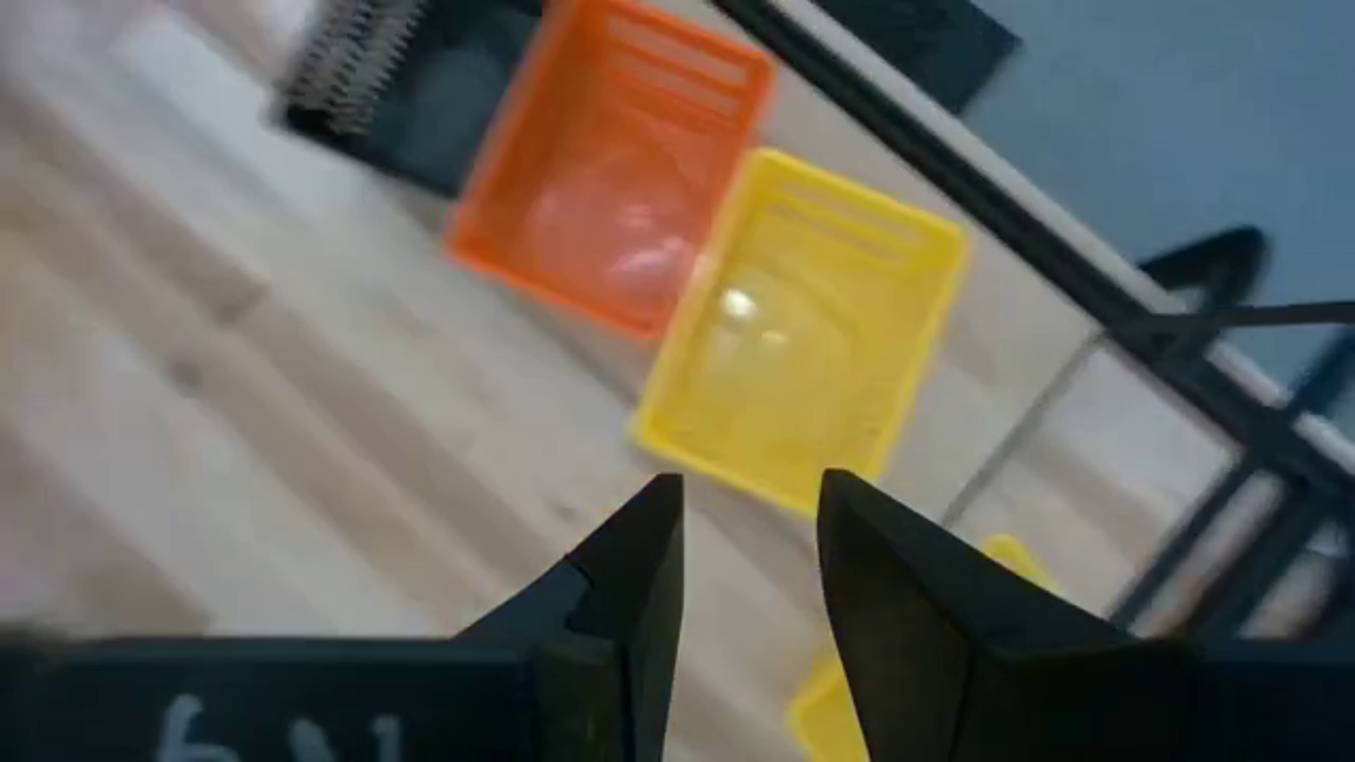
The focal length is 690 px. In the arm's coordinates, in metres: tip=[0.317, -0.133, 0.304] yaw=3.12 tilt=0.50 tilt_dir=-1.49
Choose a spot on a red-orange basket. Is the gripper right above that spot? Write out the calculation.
Red-orange basket: pixel (638, 96)
Where the gripper would land: (731, 484)
Offset right in the image: about -0.053 m
Offset up in the image: about 0.215 m
Image right, in the arm's axes = (cos(yaw), sin(yaw)) = (cos(3.12), sin(3.12)) = (-1.000, 0.022)
Image up, in the arm's axes = (-sin(yaw), cos(yaw)) = (-0.022, -1.000)
Move = offset right * image right + offset up * image up = -0.053 * (-1.000, 0.022) + 0.215 * (-0.022, -1.000) = (0.048, -0.216) m
Goal = tip + move = (0.317, -0.133) + (0.048, -0.216) = (0.365, -0.349) m
Length of the move = sqrt(0.048^2 + (-0.216)^2) = 0.221 m
Lined up (within 0.02 m)? 0.221 >= 0.02, so no
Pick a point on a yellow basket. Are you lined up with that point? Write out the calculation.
Yellow basket: pixel (807, 324)
Where the gripper would land: (731, 484)
Offset right in the image: about 0.041 m
Offset up in the image: about 0.087 m
Image right, in the arm's axes = (cos(yaw), sin(yaw)) = (cos(3.12), sin(3.12)) = (-1.000, 0.022)
Image up, in the arm's axes = (-sin(yaw), cos(yaw)) = (-0.022, -1.000)
Move = offset right * image right + offset up * image up = 0.041 * (-1.000, 0.022) + 0.087 * (-0.022, -1.000) = (-0.043, -0.086) m
Goal = tip + move = (0.317, -0.133) + (-0.043, -0.086) = (0.274, -0.219) m
Length of the move = sqrt((-0.043)^2 + (-0.086)^2) = 0.096 m
Lined up (within 0.02 m)? 0.096 >= 0.02, so no
